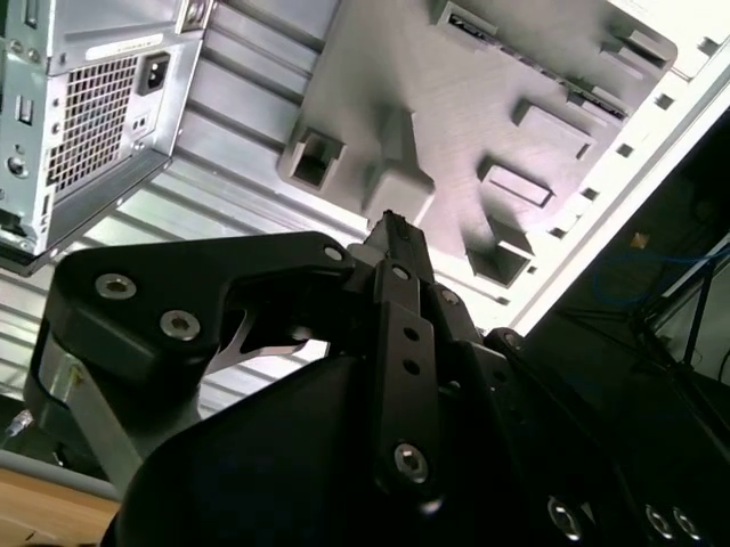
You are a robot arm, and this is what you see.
Which is further into the scene, the point at (593, 522) or the point at (682, 234)?
The point at (682, 234)
what is the distance from camera to the point at (274, 264) minus the distance to the point at (91, 316)
Roughly 33 millimetres
dist the point at (682, 234) to the point at (274, 264)?
Roughly 1443 millimetres
